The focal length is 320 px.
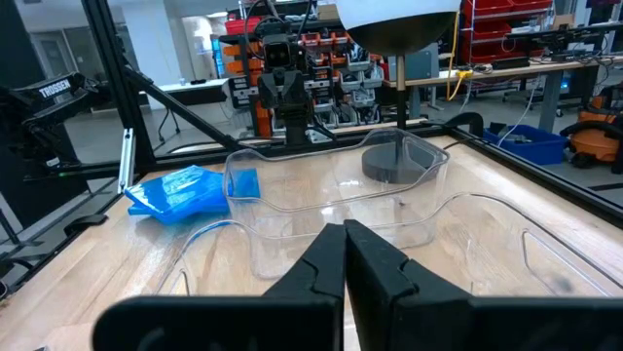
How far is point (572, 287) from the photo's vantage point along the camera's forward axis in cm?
29.4

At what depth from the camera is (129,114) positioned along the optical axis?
26.91 inches

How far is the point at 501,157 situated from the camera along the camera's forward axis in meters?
0.58

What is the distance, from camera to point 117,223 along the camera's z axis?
51.5cm

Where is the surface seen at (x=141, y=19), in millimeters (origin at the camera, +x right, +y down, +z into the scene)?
(-2407, -2217, 4373)

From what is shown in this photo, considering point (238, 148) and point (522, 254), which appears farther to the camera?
point (238, 148)

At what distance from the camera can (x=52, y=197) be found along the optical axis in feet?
8.99

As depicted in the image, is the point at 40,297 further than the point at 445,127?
No

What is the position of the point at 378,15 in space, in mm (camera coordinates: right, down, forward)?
(95, -238, 457)

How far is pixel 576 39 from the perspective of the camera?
3225 millimetres

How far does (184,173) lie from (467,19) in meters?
5.01

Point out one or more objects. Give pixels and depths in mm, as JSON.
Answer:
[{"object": "dark metal arm link", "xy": [59, 92], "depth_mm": 760}]

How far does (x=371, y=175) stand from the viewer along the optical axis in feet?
1.90

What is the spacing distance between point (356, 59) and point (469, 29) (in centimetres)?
313.9

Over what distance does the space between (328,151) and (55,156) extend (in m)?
0.65

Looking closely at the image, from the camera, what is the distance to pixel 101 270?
1.303 feet

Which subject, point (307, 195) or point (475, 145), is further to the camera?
point (475, 145)

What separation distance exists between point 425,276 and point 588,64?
328.3 cm
